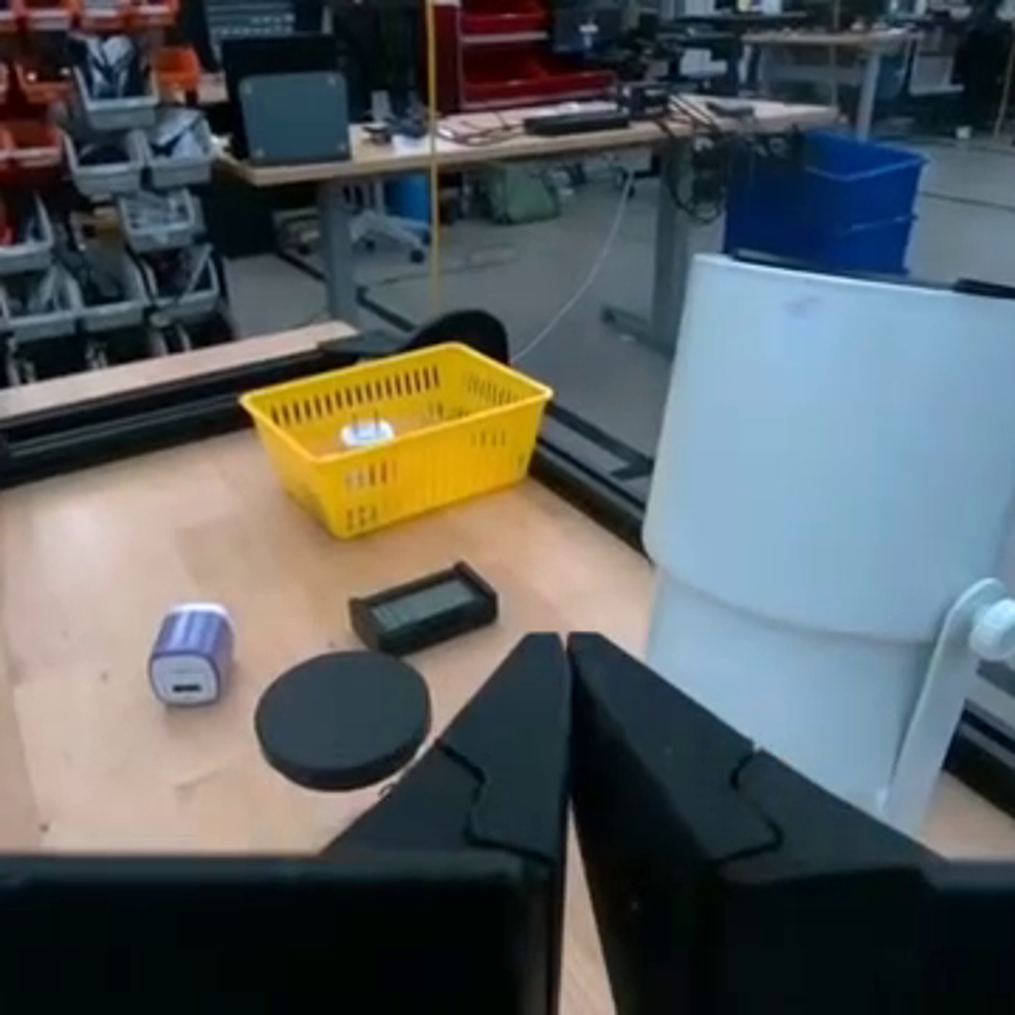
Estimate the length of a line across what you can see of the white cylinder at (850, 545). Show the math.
Actual size ≈ 9.8 cm
Edge pixels: (647, 517), (999, 566)
Size in the image = √((999 − 647)² + (566 − 517)²) = 355 px
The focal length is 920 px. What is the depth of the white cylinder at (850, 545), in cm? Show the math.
Distance = focal length × actual size / size in the image = 920 × 9.8 / 355 = 25.4 cm
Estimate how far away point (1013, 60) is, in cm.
473.0
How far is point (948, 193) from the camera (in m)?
4.187
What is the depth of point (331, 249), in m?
2.396
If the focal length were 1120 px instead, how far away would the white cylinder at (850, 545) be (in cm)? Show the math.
Distance = focal length × actual size / size in the image = 1120 × 9.8 / 355 = 30.9 cm
